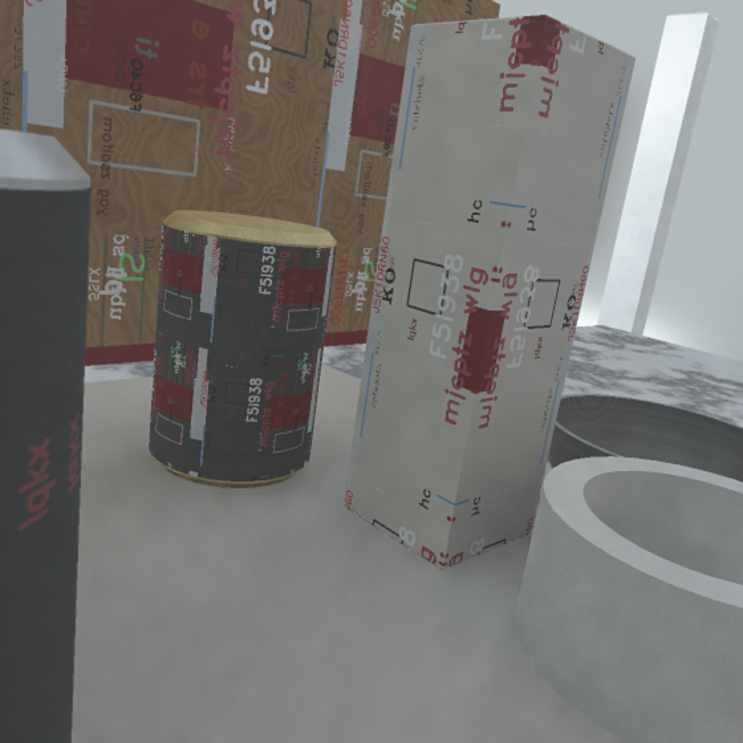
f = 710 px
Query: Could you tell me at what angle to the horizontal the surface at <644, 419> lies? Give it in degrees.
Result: Approx. 79 degrees
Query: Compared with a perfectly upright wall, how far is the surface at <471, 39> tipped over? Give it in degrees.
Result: Approx. 0 degrees
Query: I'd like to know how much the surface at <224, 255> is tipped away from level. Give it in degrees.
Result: Approx. 90 degrees
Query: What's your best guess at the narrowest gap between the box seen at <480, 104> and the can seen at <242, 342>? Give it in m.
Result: Approx. 0.029 metres
